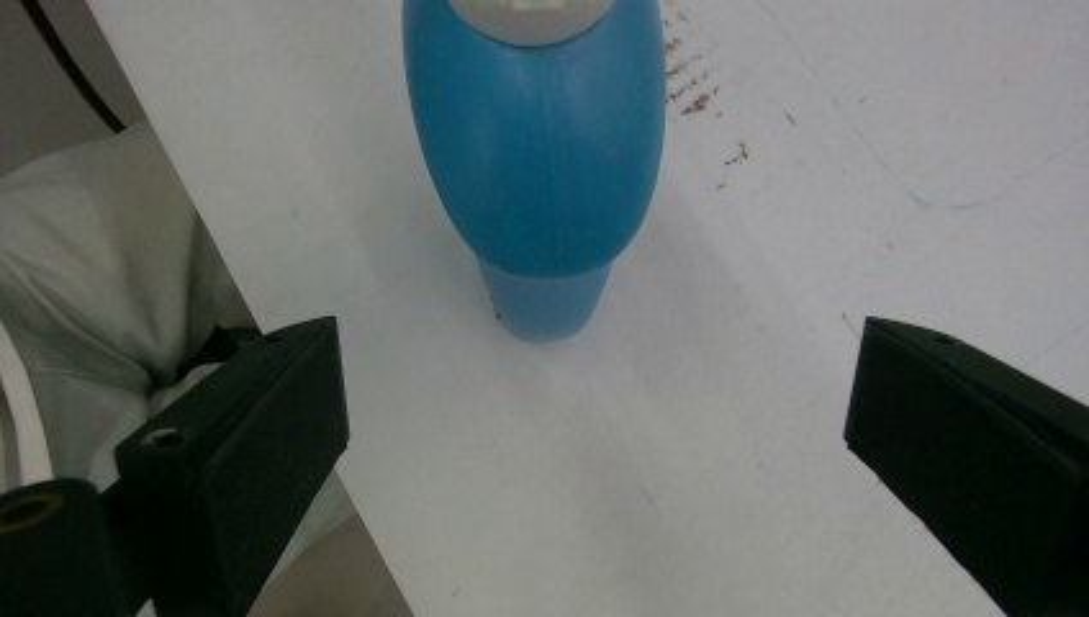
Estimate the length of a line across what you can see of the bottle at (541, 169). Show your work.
True span ≈ 4.8 cm
Opposite edges: (430, 169), (656, 169)
Span in the image = 656 - 430 = 226 px
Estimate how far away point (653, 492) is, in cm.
24.8
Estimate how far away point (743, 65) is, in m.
0.282
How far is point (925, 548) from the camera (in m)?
0.244
